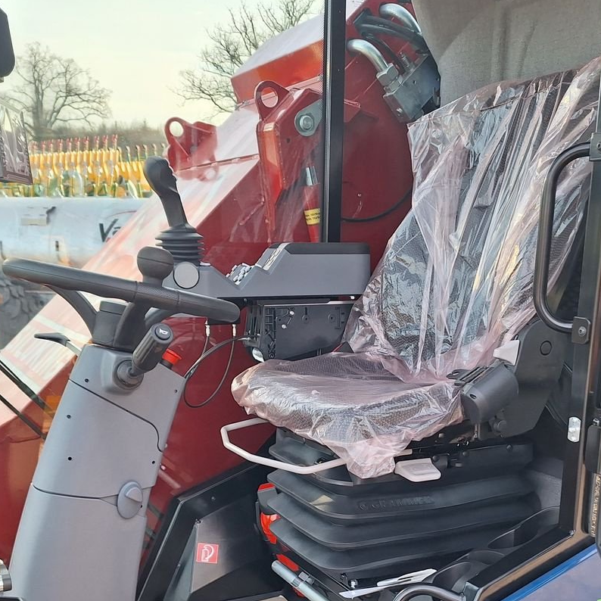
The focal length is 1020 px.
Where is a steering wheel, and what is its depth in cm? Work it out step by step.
Position in the image: (116, 290)
Opposite edges: (3, 270), (238, 316)
Span in pixels = sqrt((238 - 3)^2 + (316 - 270)^2) = 239 px
True span: about 40.3 cm
Distance = focal length * true span / span in pixels = 1020 * 40.3 / 239 = 172.0 cm
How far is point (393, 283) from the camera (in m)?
2.364
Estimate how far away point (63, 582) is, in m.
1.810
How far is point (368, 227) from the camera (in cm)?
262.1
